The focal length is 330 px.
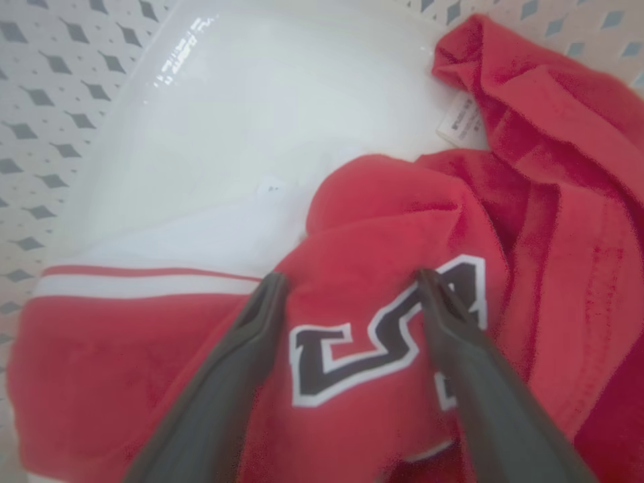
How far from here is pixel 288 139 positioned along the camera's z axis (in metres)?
0.163

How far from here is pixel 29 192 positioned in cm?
13.7

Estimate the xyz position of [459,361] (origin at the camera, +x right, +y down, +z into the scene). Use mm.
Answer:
(31, 27, 69)

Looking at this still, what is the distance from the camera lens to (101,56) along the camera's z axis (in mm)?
141

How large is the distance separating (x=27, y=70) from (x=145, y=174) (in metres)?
0.051

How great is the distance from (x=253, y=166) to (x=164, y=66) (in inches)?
2.34

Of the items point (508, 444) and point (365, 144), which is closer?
point (508, 444)

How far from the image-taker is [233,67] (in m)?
0.161

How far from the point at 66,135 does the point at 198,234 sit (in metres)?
0.064

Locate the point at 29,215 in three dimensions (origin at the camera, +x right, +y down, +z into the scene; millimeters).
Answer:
(-116, -10, 139)

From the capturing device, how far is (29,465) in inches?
5.48

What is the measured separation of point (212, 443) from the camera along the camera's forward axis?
0.061 m

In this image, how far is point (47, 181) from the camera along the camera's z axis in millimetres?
141

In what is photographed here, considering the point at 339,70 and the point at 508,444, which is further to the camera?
the point at 339,70

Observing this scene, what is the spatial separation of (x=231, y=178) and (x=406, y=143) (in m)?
0.086

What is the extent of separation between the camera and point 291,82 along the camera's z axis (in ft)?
0.531
